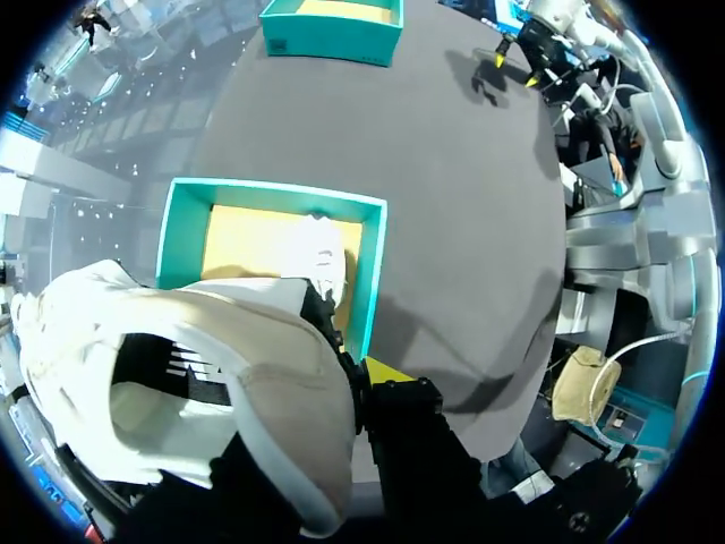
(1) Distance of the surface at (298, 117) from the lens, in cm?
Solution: About 40.1 cm
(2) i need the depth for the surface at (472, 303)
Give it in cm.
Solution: About 46.2 cm
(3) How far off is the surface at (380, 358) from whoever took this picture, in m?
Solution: About 0.437 m
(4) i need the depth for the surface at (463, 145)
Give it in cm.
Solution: About 45.2 cm
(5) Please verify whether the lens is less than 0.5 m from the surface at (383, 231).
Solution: Yes
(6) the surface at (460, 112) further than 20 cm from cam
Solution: Yes
